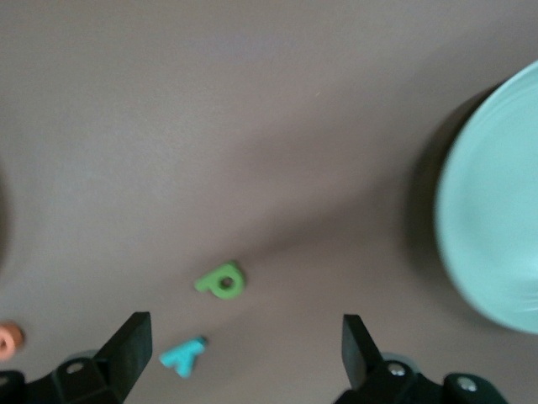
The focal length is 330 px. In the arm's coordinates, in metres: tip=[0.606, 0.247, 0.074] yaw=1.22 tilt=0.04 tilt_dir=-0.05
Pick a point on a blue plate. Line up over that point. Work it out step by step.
Blue plate: at (486, 198)
Going straight down, the gripper lands at: (254, 267)
Gap right in the image ≈ 0.167 m
Gap up in the image ≈ 0.049 m
Image right, in the arm's axes = (cos(yaw), sin(yaw)) = (cos(1.22), sin(1.22)) = (0.344, 0.939)
Image up, in the arm's axes = (-sin(yaw), cos(yaw)) = (-0.939, 0.344)
Move = gap right · image right + gap up · image up = 0.167 · (0.344, 0.939) + 0.049 · (-0.939, 0.344) = (0.011, 0.174) m
New position = tip + move = (0.606, 0.247) + (0.011, 0.174) = (0.617, 0.421) m
Distance to move = √(0.011² + 0.174²) = 0.174 m
Already lined up (within 0.02 m)? 0.174 ≥ 0.02, so no
